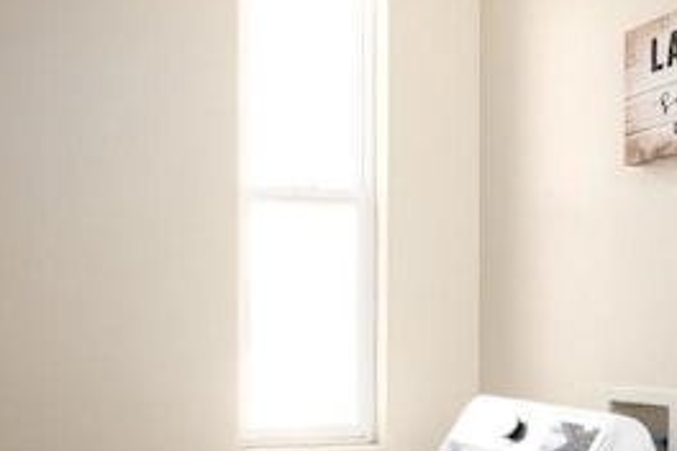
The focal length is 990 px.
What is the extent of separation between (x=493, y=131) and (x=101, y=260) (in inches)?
45.7

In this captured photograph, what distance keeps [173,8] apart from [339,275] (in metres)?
0.87

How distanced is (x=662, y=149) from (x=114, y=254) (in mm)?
1380

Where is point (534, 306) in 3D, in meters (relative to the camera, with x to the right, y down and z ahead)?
(0.52, 0.22, 2.63)

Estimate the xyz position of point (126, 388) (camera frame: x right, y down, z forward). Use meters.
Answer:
(-0.56, 0.43, 2.58)

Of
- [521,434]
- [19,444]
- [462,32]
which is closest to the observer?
[521,434]

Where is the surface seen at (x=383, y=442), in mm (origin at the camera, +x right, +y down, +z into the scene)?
(128, 623, 2797)

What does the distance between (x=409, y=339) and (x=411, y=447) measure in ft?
1.02

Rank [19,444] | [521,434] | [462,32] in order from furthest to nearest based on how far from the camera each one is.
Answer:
[462,32] > [19,444] > [521,434]

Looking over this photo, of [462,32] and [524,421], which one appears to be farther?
[462,32]

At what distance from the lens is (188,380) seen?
2.62m

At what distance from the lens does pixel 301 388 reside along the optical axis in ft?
9.24

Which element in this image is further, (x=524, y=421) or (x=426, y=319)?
(x=426, y=319)

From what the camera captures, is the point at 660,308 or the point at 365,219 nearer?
the point at 660,308

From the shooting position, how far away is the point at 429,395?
9.32ft

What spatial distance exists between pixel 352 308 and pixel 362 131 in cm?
52

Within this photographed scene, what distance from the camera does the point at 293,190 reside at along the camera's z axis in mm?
2863

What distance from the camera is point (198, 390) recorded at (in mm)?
2628

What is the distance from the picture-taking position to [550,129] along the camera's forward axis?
2616 millimetres

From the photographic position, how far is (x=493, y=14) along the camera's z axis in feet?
9.59

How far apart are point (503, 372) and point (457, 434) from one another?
539 mm

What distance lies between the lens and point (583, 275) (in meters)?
2.44

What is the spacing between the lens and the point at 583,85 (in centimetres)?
248
